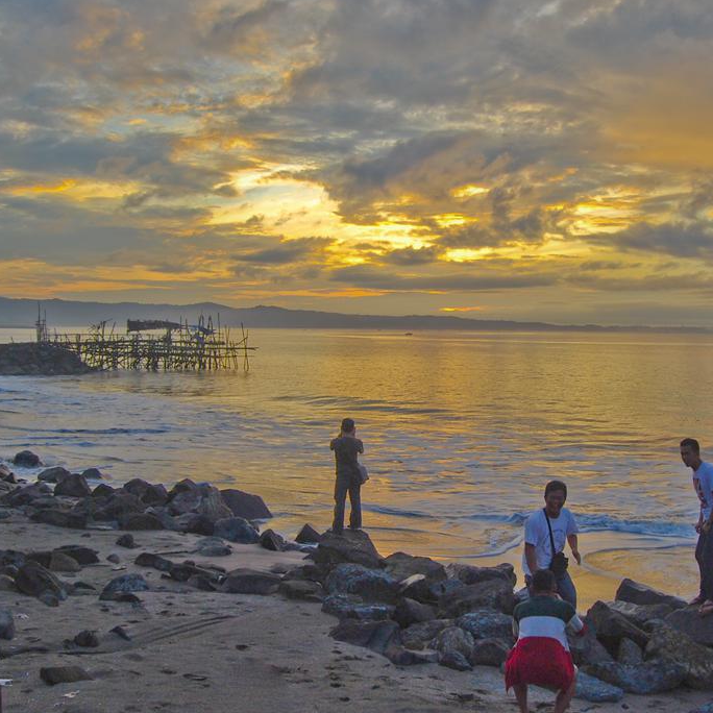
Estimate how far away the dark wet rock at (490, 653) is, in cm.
802.3
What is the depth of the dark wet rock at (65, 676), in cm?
631.2
